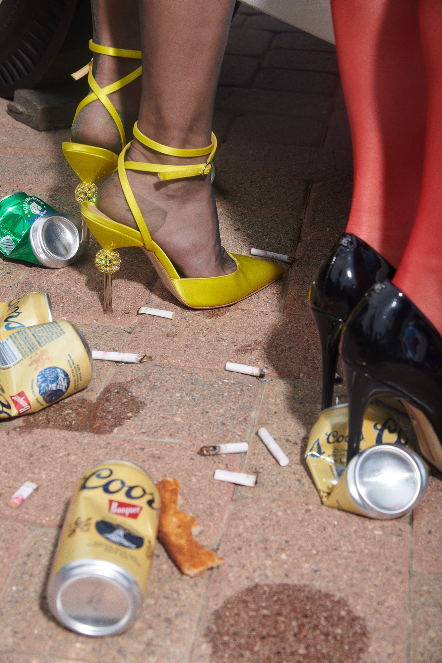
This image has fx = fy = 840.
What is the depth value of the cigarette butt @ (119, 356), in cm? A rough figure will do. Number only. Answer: 80
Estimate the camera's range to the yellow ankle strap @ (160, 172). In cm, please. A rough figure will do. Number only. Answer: 80
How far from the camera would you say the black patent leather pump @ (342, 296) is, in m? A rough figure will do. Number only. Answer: 0.69
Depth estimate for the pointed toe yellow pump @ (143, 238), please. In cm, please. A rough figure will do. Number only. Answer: 82
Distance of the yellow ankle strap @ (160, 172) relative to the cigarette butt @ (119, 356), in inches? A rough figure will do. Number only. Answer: 7
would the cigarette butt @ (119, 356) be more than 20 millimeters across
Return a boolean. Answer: False
